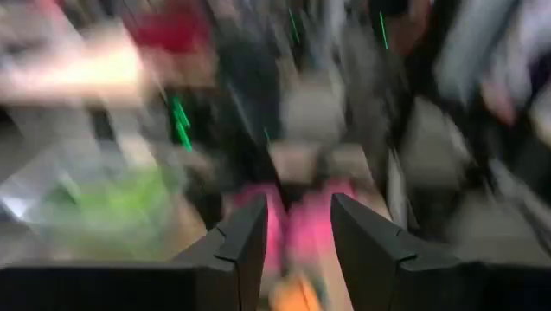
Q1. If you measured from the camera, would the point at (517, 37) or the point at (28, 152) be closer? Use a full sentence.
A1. The point at (517, 37) and the point at (28, 152) differ in depth, and the closer of them is the point at (517, 37).

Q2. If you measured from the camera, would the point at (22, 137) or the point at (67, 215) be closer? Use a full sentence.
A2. The point at (22, 137) and the point at (67, 215) differ in depth, and the closer of them is the point at (67, 215).

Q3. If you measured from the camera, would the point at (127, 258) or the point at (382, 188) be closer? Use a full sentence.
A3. The point at (127, 258) and the point at (382, 188) differ in depth, and the closer of them is the point at (127, 258).

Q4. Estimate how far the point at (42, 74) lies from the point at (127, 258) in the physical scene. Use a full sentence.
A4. The distance of the point at (127, 258) from the point at (42, 74) is about 161.1 centimeters.

